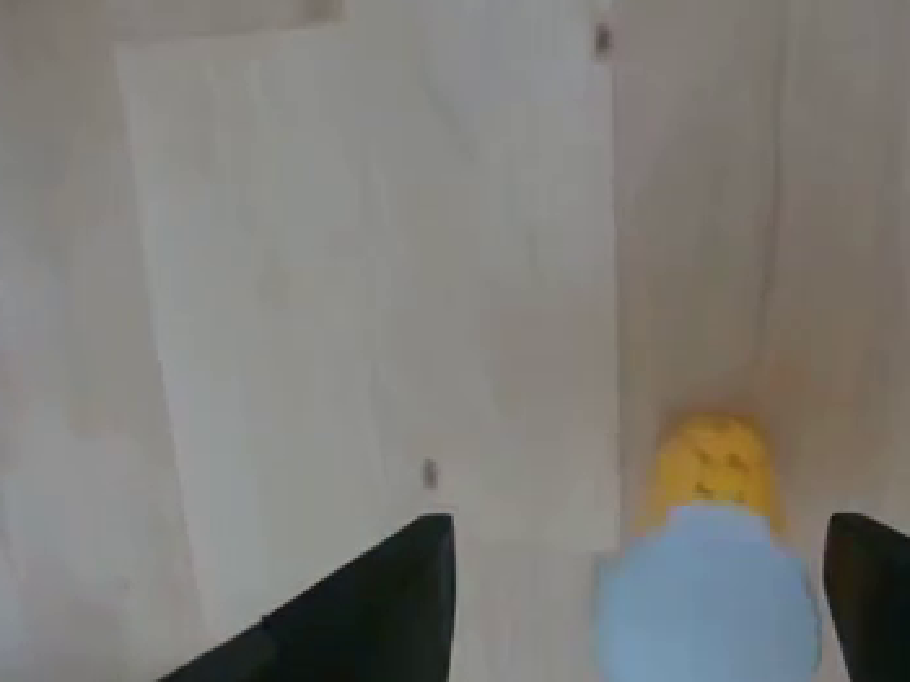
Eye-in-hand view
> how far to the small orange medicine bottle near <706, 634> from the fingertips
1.7 cm
